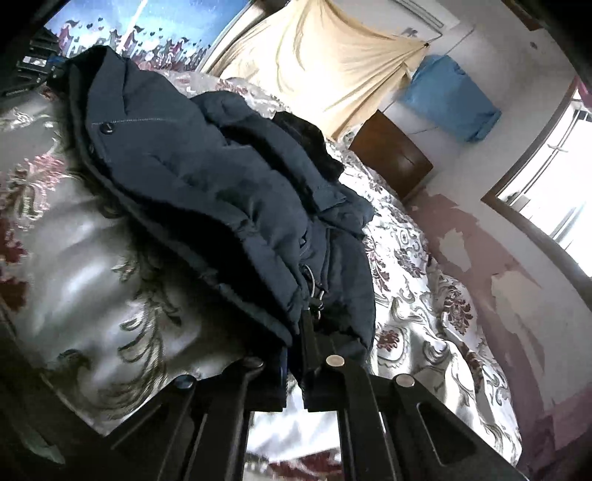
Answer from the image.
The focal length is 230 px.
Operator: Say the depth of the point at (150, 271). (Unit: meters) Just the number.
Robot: 0.12
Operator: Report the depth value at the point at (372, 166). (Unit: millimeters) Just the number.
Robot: 1744
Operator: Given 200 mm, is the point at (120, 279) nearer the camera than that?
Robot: yes
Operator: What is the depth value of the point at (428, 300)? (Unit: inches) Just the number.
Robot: 21
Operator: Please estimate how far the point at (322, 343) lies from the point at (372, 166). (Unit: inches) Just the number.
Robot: 77
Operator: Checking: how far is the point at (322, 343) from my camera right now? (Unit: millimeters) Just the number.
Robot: 91
